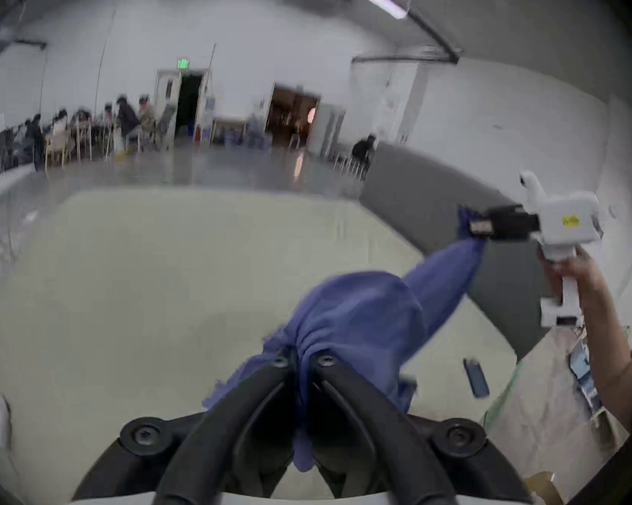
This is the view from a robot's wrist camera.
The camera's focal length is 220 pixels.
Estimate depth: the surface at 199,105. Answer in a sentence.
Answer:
The distance from the camera to the surface at 199,105 is 15.3 feet.
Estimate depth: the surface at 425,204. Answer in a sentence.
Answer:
The distance from the camera to the surface at 425,204 is 3.7 feet.
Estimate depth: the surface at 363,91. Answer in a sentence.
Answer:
The distance from the camera to the surface at 363,91 is 21.2 feet.
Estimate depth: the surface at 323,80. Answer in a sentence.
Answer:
The distance from the camera to the surface at 323,80 is 18.8 feet.
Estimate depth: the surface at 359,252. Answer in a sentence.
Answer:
The distance from the camera to the surface at 359,252 is 3.2 feet.
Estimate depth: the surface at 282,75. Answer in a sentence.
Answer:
The distance from the camera to the surface at 282,75 is 17.1 feet.
